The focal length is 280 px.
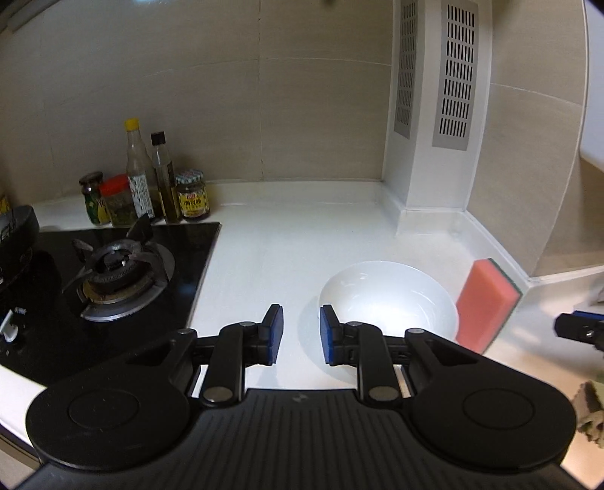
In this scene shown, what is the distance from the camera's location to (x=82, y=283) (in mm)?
379

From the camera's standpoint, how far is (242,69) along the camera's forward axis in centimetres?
49.2

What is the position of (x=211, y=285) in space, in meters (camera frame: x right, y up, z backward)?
(-0.137, -0.060, -0.428)

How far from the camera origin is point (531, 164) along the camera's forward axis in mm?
314

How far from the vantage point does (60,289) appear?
0.387m

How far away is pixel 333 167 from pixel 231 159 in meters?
0.230

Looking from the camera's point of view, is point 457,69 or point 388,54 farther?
point 388,54

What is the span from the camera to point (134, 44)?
1.399 feet

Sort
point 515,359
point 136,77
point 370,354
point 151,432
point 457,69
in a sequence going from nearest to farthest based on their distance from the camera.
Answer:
point 151,432 → point 370,354 → point 515,359 → point 457,69 → point 136,77

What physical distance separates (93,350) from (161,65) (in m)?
0.559

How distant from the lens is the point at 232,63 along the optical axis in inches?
18.97

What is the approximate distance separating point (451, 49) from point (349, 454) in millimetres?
540

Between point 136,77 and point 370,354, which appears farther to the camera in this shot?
point 136,77

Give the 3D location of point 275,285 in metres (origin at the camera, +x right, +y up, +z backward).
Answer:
(-0.038, -0.058, -0.431)

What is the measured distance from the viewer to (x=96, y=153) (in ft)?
1.841

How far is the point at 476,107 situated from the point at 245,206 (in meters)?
0.540

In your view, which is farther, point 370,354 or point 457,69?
point 457,69

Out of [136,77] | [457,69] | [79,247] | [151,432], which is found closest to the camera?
[151,432]

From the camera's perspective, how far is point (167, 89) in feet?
1.640

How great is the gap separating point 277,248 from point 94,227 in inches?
18.73

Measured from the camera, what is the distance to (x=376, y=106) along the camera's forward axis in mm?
541

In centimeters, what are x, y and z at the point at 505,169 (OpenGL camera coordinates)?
(35.2, 13.2, -38.3)

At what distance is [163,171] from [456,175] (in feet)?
1.922
